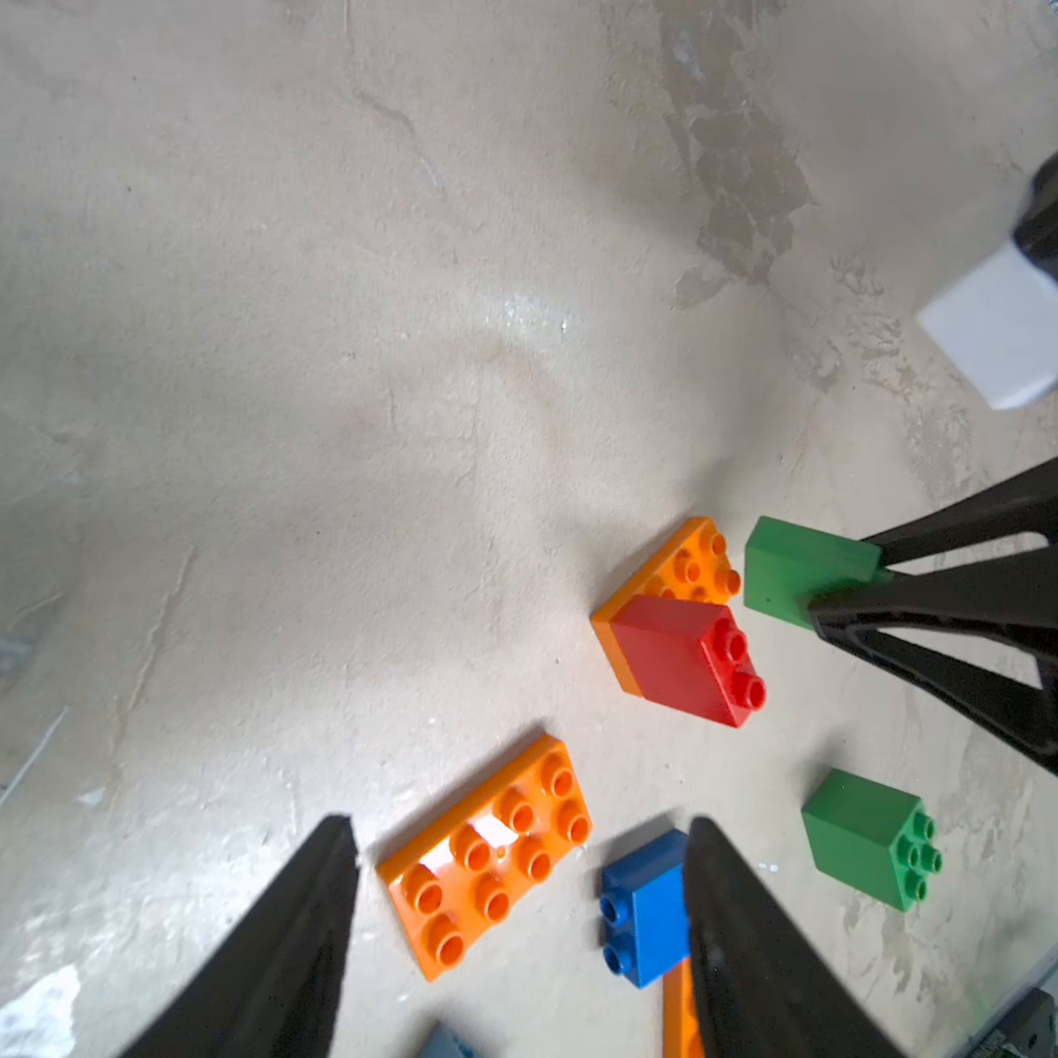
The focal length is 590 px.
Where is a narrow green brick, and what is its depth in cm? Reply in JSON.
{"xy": [865, 821], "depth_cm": 25.1}
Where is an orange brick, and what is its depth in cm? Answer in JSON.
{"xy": [472, 865], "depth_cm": 16.3}
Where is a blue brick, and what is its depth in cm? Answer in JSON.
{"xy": [642, 905], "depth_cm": 19.1}
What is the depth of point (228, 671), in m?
0.14
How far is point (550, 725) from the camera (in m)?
0.19
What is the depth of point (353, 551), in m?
0.16
